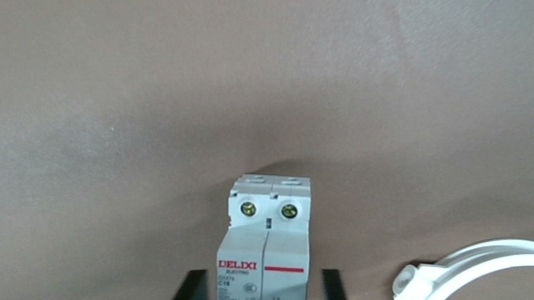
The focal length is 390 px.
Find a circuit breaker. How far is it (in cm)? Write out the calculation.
Position in the image: (263, 270)
Edge pixels: (217, 267), (308, 273)
Size in pixels = √((308 − 217)² + (273 − 267)²) = 91 px
True size ≈ 3.6 cm
Depth = focal length × true size ÷ size in pixels = 390 × 3.6 ÷ 91 = 15.4 cm
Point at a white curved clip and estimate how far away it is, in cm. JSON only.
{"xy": [475, 268], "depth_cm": 19.3}
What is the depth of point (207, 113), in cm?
20.5
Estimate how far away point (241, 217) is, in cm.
16.9
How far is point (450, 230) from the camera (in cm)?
20.9
